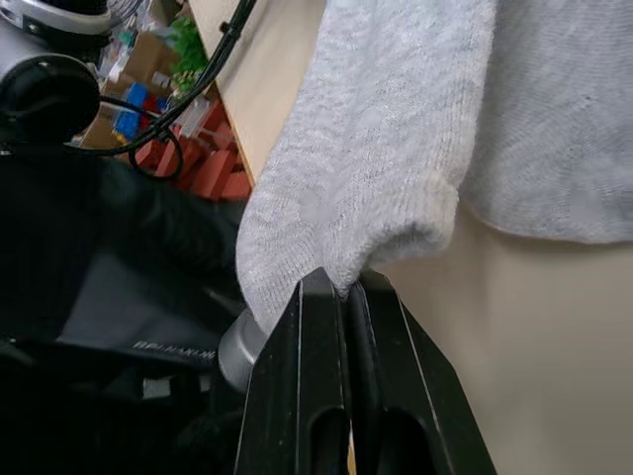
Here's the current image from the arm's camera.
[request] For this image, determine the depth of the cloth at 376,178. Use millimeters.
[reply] 92 millimeters
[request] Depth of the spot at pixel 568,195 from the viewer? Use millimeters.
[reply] 107 millimeters
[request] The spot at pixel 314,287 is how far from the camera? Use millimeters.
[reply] 77 millimeters
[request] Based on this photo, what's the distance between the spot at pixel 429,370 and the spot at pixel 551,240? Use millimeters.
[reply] 68 millimeters
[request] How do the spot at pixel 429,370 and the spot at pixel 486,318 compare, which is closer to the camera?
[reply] the spot at pixel 429,370
